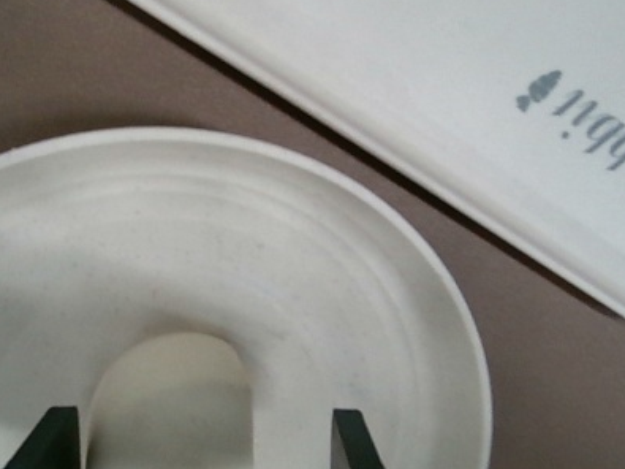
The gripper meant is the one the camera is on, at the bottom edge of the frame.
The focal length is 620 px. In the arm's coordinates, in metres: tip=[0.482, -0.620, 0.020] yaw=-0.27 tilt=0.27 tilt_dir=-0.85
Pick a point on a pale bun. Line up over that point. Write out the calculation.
Pale bun: at (176, 458)
Where the gripper would land: (203, 459)
Offset right in the image ~ -0.008 m
Offset up in the image ~ 0.008 m
Image right, in the arm's axes = (cos(yaw), sin(yaw)) = (cos(-0.27), sin(-0.27)) = (0.964, -0.267)
Image up, in the arm's axes = (-sin(yaw), cos(yaw)) = (0.267, 0.964)
Move = offset right * image right + offset up * image up = -0.008 * (0.964, -0.267) + 0.008 * (0.267, 0.964) = (-0.006, 0.010) m
Goal = tip + move = (0.482, -0.620) + (-0.006, 0.010) = (0.476, -0.610) m
Distance to move = sqrt((-0.006)**2 + 0.010**2) = 0.012 m
Lined up before the move (within 0.02 m)? 0.012 < 0.02, so yes
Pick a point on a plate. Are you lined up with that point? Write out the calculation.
Plate: at (49, 252)
Where the gripper would land: (203, 459)
Offset right in the image ~ -0.036 m
Offset up in the image ~ 0.056 m
Image right, in the arm's axes = (cos(yaw), sin(yaw)) = (cos(-0.27), sin(-0.27)) = (0.964, -0.267)
Image up, in the arm's axes = (-sin(yaw), cos(yaw)) = (0.267, 0.964)
Move = offset right * image right + offset up * image up = -0.036 * (0.964, -0.267) + 0.056 * (0.267, 0.964) = (-0.020, 0.064) m
Goal = tip + move = (0.482, -0.620) + (-0.020, 0.064) = (0.462, -0.556) m
Distance to move = sqrt((-0.020)**2 + 0.064**2) = 0.067 m
Lined up (within 0.02 m)? 0.067 >= 0.02, so no
